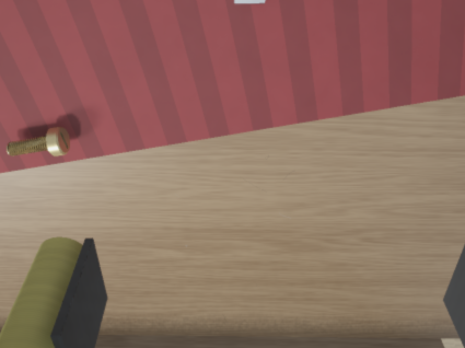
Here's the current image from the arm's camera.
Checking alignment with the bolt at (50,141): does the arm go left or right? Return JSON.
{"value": "left"}
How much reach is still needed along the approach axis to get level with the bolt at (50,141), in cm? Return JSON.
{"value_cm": 21.6}
